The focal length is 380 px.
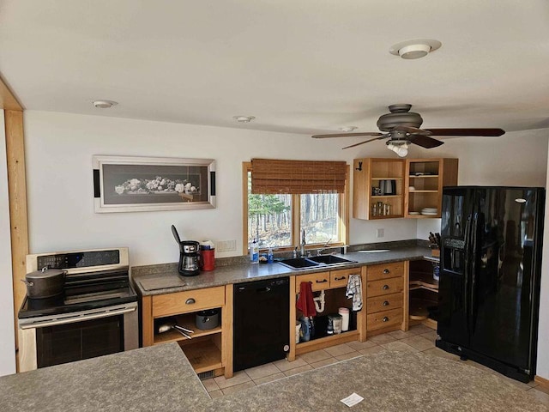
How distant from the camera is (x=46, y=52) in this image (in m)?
1.61

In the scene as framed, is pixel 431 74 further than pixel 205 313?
No

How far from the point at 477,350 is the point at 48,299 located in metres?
3.63

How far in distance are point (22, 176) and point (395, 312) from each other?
3.77 meters

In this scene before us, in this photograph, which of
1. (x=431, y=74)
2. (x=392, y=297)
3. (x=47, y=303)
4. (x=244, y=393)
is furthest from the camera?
(x=392, y=297)

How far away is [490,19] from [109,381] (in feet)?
6.14

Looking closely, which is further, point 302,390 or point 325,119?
point 325,119

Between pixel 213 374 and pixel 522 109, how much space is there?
3.23 m

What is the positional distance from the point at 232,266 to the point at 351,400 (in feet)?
8.21

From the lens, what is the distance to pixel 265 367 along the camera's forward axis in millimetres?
3422

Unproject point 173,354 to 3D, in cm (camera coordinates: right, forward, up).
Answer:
(-44, 166, -65)

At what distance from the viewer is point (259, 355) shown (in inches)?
134

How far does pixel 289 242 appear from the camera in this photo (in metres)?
4.20

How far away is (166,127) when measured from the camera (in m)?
3.42

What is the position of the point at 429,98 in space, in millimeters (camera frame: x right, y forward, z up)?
(979, 2408, 681)

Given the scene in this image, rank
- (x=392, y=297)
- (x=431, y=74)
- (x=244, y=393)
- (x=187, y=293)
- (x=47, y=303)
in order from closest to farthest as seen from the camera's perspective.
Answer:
(x=244, y=393) < (x=431, y=74) < (x=47, y=303) < (x=187, y=293) < (x=392, y=297)

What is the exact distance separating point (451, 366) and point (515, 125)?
113 inches

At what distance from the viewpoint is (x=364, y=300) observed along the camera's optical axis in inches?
156

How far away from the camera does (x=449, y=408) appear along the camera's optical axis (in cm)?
128

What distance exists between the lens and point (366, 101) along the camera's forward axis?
2525 millimetres

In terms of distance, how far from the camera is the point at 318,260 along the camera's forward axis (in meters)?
4.19

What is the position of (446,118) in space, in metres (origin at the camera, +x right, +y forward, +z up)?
(1.44, 3.18, 0.73)

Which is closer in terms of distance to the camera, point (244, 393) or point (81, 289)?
point (244, 393)
